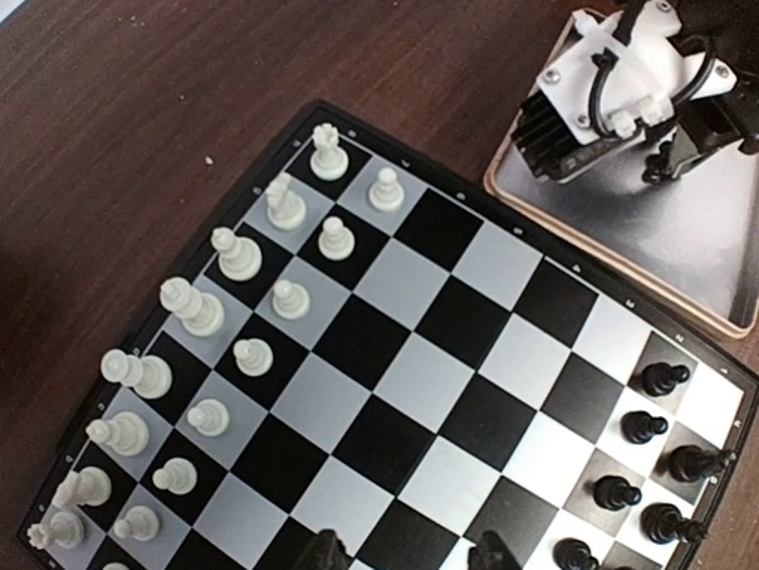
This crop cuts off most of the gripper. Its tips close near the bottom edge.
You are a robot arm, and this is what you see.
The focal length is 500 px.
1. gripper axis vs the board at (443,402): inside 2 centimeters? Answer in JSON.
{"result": false}
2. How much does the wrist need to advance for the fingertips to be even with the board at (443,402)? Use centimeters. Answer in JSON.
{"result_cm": 10.7}
